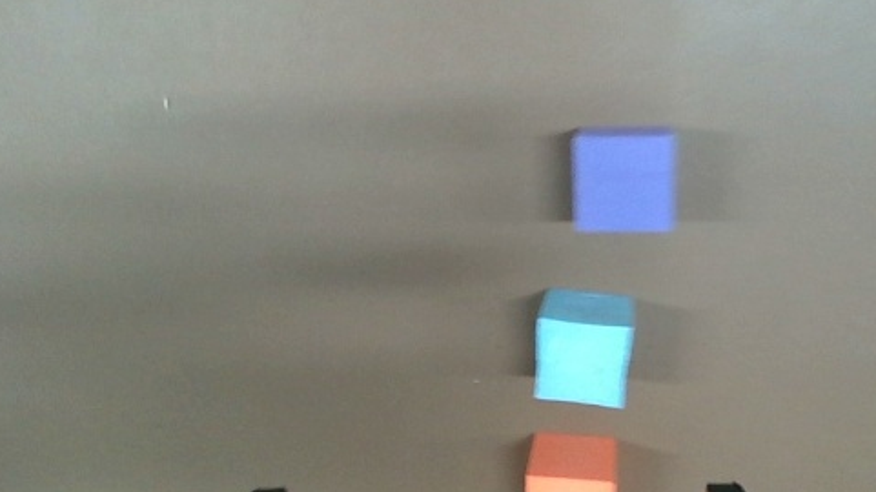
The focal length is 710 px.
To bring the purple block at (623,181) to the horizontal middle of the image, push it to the left.
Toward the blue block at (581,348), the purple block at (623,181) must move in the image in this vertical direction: down.
